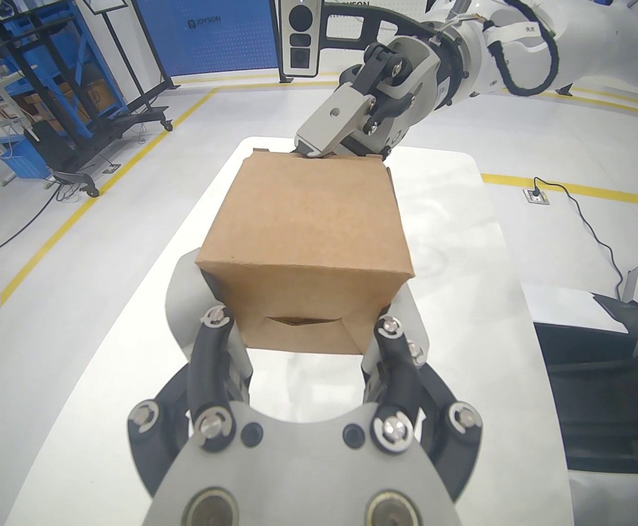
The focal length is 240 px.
Which of the two, the surface at <551, 427> or the carton at <304, 219>, is further from the camera?
The surface at <551, 427>
How far into the scene is the surface at <542, 110>, counting from the camera? Use metres.
1.86 metres
Which sits in front relative to the camera, the surface at <143, 418> or the surface at <523, 206>?
The surface at <143, 418>
